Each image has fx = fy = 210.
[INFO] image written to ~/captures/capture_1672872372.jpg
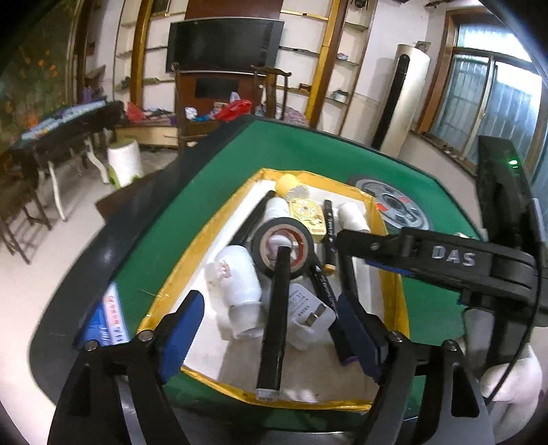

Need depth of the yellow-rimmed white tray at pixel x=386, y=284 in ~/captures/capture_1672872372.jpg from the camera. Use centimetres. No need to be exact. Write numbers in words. nineteen centimetres
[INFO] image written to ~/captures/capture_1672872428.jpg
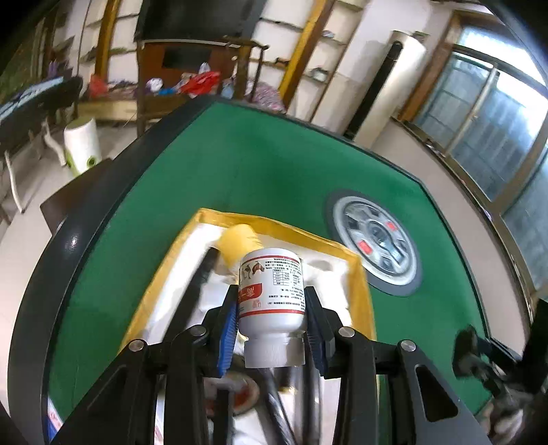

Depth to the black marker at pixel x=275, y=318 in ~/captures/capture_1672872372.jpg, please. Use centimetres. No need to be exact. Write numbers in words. thirteen centimetres
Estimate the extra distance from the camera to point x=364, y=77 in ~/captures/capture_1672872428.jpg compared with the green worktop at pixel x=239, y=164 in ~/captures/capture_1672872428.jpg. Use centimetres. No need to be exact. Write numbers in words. one hundred twenty-one centimetres
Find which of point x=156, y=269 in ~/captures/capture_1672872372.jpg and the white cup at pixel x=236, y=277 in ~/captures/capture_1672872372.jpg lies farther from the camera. point x=156, y=269 in ~/captures/capture_1672872372.jpg
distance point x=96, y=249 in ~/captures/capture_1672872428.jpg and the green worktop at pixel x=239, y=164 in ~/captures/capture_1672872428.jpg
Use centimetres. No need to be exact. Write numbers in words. twenty-six centimetres
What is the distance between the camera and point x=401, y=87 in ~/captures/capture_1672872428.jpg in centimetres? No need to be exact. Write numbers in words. one hundred twenty-five centimetres
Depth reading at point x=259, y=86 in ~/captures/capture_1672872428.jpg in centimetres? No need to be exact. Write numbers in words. one hundred fifty-three centimetres
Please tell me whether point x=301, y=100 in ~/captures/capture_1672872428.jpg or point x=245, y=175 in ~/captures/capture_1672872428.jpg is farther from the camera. point x=301, y=100 in ~/captures/capture_1672872428.jpg
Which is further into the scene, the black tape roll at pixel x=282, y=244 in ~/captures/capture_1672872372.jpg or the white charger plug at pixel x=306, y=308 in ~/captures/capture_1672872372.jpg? the black tape roll
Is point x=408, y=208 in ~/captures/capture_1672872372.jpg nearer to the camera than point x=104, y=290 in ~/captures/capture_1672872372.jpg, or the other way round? point x=104, y=290 in ~/captures/capture_1672872372.jpg
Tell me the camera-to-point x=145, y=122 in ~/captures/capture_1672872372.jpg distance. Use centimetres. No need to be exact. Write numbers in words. one hundred seventy-six centimetres
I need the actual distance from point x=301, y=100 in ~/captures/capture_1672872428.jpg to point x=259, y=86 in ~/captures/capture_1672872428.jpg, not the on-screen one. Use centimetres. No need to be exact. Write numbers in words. fifty-one centimetres
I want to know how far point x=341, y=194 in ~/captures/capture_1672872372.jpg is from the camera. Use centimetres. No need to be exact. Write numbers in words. thirty-one centimetres
